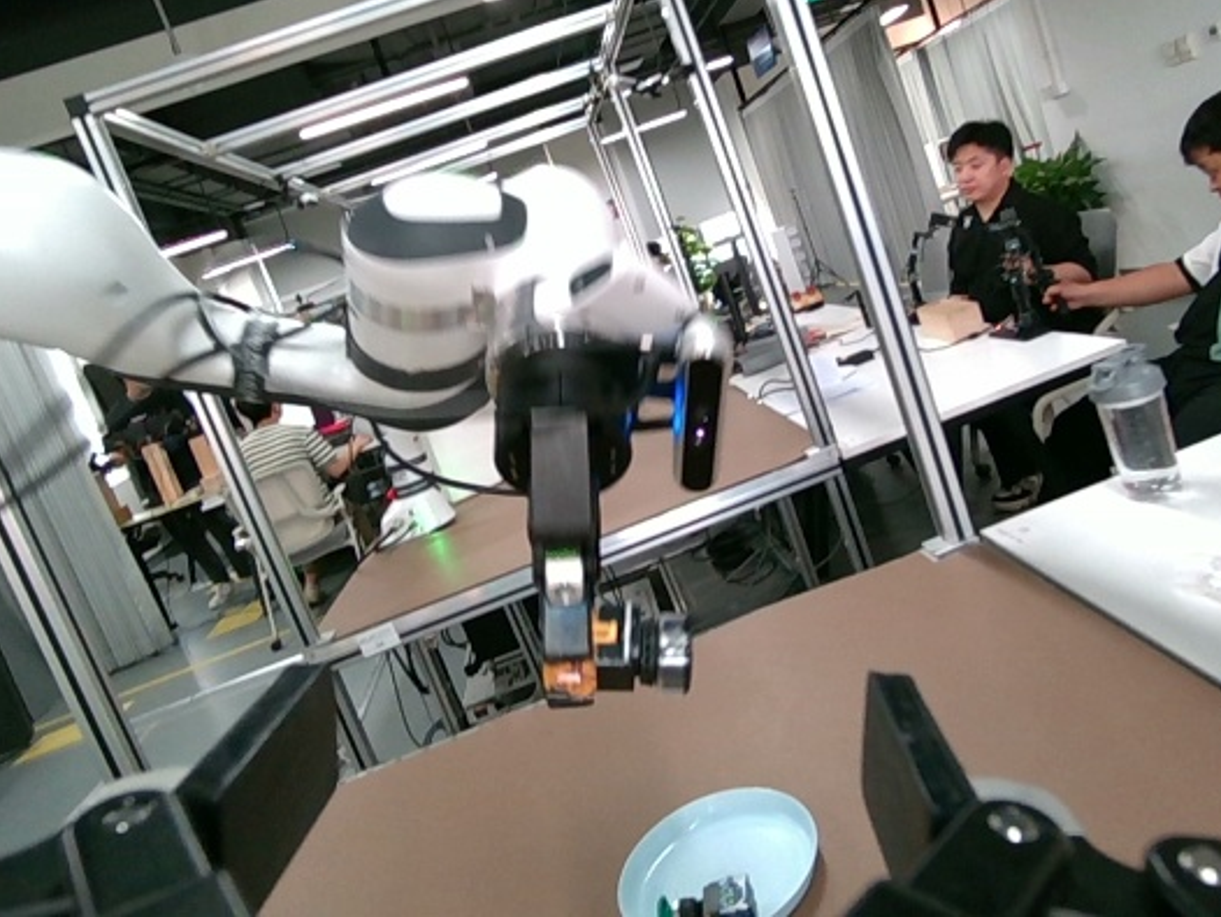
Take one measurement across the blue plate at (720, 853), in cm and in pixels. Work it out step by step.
Actual size ≈ 16.6 cm
Edges: (632, 853), (813, 853)
Apparent size = 813 - 632 = 181 px
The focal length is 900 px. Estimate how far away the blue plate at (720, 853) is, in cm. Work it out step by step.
Distance = focal length × actual size / apparent size = 900 × 16.6 / 181 = 82.5 cm
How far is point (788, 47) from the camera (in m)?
1.188
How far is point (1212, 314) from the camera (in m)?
1.863
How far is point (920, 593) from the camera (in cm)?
117.1
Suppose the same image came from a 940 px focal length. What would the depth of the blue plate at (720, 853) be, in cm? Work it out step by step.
Distance = focal length × actual size / apparent size = 940 × 16.6 / 181 = 86.2 cm
